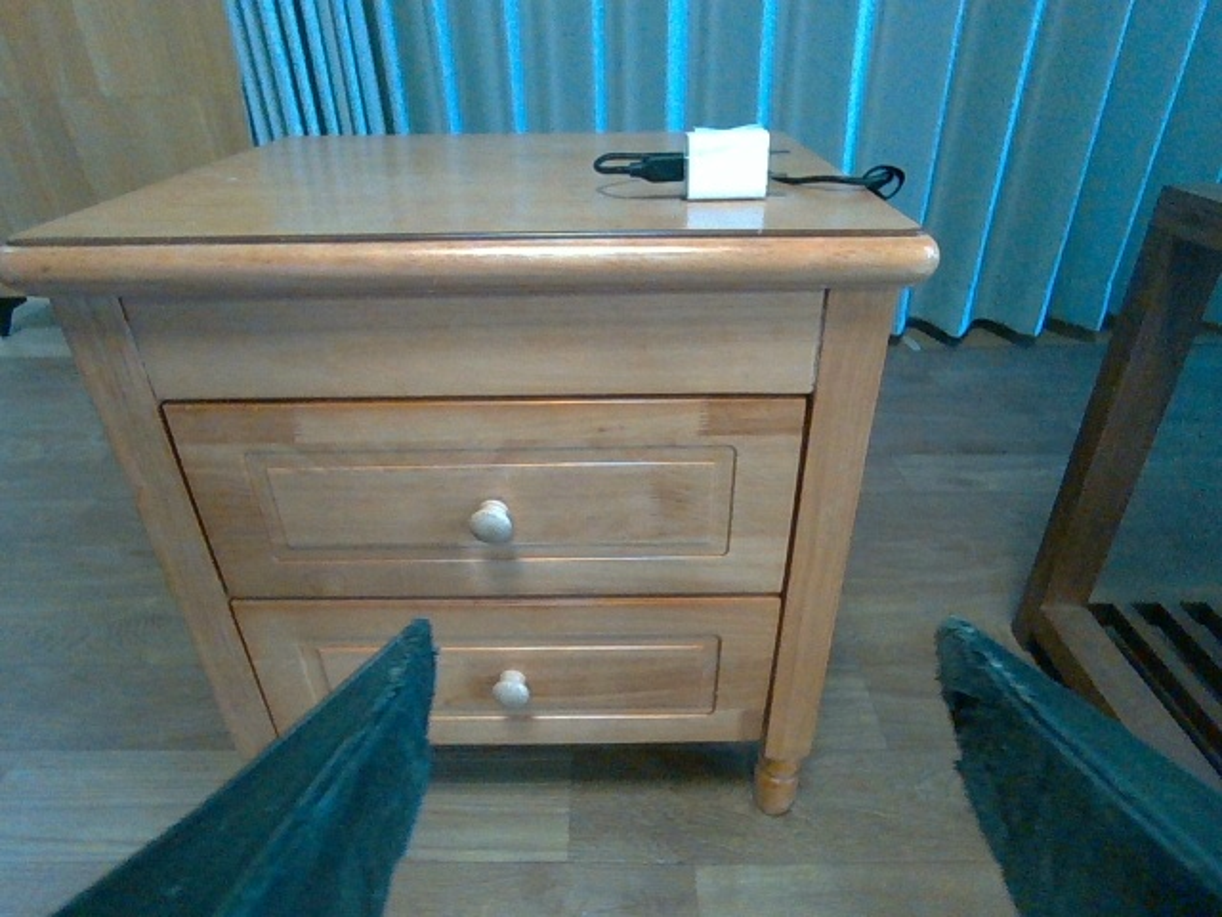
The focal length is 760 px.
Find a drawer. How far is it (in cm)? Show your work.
Location: (346, 497)
Opposite edges: (196, 501), (794, 495)
Span in the image = √((794 − 196)² + (501 − 495)²) = 598 px
Actual span ≈ 36.8 cm
Distance = focal length × actual span / span in the image = 760 × 36.8 / 598 = 46.8 cm
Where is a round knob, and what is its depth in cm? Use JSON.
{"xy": [489, 520], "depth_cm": 44.9}
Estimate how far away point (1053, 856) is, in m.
0.07
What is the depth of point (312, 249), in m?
0.38
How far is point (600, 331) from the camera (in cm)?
40.7
